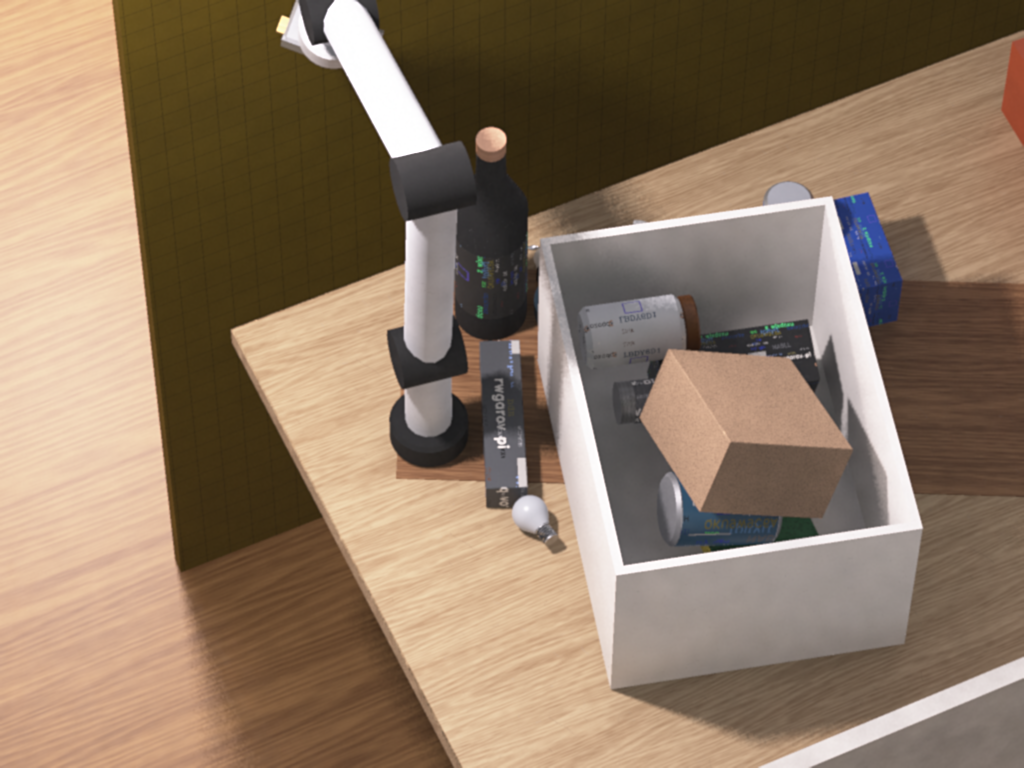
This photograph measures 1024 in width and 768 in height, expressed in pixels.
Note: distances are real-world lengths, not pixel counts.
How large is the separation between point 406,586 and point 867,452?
0.484 metres

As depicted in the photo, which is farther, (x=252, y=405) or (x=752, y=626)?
(x=252, y=405)

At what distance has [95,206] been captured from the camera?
574.2 cm

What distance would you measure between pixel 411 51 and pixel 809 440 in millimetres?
773

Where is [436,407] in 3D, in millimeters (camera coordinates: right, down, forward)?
(-77, 24, 4457)

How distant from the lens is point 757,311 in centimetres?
457.6

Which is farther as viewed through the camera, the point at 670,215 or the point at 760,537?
the point at 670,215

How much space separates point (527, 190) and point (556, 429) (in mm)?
650

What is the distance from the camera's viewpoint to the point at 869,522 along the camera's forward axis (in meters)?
4.453

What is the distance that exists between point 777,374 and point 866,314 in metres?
0.266

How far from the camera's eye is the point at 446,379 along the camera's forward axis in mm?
4429

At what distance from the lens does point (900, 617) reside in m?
4.362

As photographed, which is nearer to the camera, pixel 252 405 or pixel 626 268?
pixel 626 268

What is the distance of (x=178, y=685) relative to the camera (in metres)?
5.346

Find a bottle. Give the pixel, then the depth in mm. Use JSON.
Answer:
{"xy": [492, 248], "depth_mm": 4469}

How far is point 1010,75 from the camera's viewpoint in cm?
471.9

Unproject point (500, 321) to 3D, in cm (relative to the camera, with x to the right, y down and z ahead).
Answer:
(-1.2, -6.5, 458.0)

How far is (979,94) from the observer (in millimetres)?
4793
